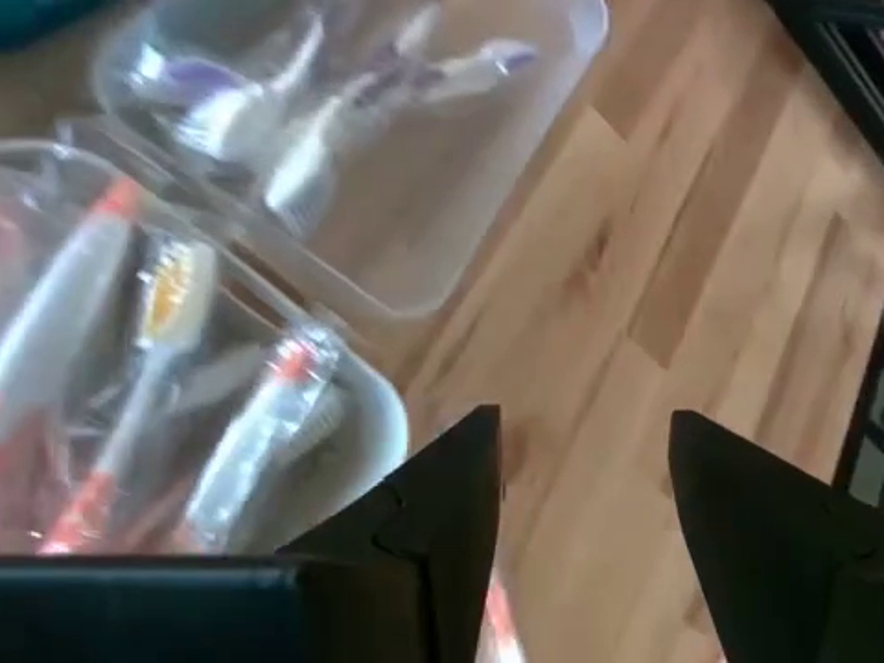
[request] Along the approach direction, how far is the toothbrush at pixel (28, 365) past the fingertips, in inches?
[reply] about 1.4 inches
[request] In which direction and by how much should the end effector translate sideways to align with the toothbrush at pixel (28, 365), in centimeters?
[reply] left: 13.1 centimeters
